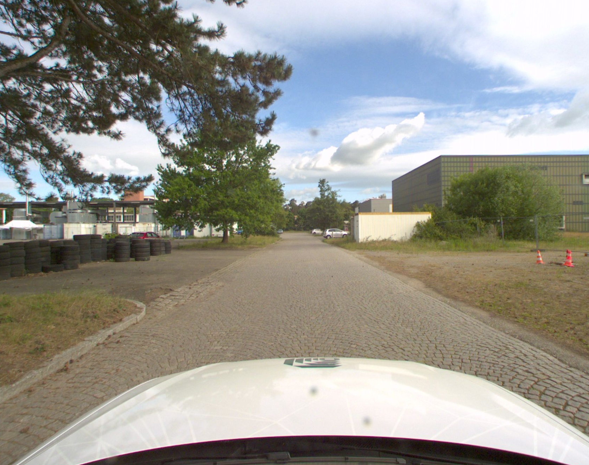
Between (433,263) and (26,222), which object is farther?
(26,222)

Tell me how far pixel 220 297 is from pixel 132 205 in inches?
2662

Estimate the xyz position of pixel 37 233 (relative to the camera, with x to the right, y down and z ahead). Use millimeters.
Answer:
(-47207, 155, 64852)

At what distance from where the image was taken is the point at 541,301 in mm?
6870

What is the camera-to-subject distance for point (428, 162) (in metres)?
46.2

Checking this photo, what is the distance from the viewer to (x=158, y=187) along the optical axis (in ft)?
95.6

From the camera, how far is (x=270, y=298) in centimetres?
761

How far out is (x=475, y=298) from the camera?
716cm

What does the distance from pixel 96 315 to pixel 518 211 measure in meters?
29.3

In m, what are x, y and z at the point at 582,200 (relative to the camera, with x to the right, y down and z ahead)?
(36.30, -3.92, 41.47)

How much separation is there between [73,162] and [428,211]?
25.8 meters

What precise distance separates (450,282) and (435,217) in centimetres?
2186

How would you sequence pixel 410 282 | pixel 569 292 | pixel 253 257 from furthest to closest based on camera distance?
1. pixel 253 257
2. pixel 410 282
3. pixel 569 292

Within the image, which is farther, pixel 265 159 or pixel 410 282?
pixel 265 159

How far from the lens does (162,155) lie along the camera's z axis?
8.58 m

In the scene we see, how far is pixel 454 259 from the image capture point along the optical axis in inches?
597

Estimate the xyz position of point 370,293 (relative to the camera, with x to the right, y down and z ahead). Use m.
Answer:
(1.80, 1.41, 7.94)

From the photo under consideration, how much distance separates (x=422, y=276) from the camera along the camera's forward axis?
414 inches

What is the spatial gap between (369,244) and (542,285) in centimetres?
1745

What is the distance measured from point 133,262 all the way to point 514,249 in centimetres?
2067

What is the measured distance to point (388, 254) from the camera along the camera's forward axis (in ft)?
62.7

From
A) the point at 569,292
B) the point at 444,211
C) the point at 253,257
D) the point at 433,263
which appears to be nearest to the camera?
the point at 569,292

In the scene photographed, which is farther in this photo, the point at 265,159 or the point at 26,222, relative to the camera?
the point at 26,222
